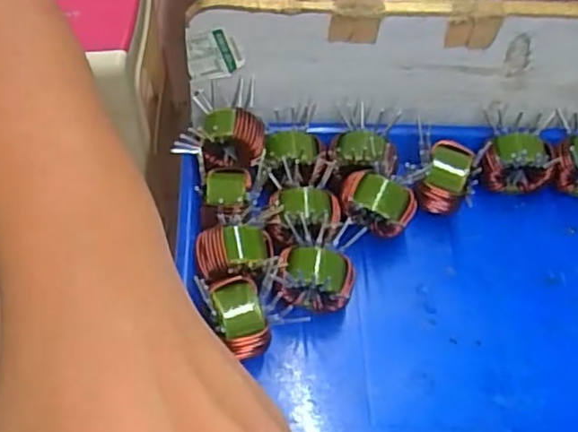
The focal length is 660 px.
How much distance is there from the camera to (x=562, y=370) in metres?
0.44

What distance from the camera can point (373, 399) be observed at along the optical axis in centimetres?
41.7

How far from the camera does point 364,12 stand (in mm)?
437

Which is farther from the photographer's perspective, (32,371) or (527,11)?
(527,11)

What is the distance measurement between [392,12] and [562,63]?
5.09 inches

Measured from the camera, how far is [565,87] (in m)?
0.50

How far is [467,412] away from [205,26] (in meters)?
0.29

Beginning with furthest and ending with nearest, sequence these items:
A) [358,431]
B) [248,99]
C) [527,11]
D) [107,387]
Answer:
[248,99] → [527,11] → [358,431] → [107,387]

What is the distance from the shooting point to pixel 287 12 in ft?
1.43

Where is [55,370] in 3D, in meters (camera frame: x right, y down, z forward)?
(-0.066, 0.044, 0.181)

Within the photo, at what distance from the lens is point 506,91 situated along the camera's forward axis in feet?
1.64

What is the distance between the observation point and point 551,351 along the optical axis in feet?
1.46

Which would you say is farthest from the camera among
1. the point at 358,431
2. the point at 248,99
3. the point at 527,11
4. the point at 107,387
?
the point at 248,99

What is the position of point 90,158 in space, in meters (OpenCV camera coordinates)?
(-0.068, -0.020, 0.220)

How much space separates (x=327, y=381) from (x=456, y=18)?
24.6 centimetres

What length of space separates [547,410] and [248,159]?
245 mm

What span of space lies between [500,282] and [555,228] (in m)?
0.07

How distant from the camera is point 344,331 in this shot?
0.44m

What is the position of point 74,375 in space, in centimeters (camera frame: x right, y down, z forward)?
(-6.0, 4.5, 18.0)

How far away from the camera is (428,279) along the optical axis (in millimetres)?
467

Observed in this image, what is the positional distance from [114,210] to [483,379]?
0.30 metres

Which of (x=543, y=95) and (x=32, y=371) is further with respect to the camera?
(x=543, y=95)

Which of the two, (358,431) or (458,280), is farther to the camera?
(458,280)
